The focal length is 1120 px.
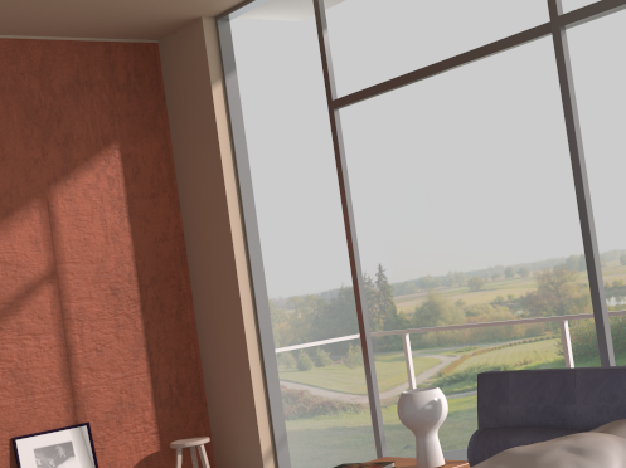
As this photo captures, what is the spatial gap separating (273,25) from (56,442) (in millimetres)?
18316

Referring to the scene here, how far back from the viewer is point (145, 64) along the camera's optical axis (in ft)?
24.0

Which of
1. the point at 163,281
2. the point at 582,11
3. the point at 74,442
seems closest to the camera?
the point at 582,11

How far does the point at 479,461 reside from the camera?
441 cm

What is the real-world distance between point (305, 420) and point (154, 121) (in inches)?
671

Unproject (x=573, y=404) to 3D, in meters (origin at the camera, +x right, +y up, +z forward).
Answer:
(1.01, -0.66, 4.25)

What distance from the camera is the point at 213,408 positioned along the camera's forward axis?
23.6ft

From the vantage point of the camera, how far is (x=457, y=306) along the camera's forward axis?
23.5m

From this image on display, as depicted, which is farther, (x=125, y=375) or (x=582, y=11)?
(x=125, y=375)

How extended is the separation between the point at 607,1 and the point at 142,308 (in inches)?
146

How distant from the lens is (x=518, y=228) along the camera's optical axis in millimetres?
23457

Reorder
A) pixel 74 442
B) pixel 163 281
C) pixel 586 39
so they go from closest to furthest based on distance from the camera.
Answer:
pixel 74 442 < pixel 163 281 < pixel 586 39

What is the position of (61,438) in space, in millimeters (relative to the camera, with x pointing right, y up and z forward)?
(-1459, -1193, 6665)

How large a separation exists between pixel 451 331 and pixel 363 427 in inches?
108

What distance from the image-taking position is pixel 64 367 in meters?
6.75

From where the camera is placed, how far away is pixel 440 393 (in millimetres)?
4849

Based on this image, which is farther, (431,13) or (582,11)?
(431,13)

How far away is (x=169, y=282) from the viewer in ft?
23.7

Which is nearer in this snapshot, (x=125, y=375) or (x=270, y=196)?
(x=125, y=375)

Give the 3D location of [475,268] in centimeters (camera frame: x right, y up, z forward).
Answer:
(345, -73, 2349)

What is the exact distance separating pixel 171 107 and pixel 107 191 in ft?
2.32

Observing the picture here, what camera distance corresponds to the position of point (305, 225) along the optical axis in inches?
937

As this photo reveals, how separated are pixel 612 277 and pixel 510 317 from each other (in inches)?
91.9
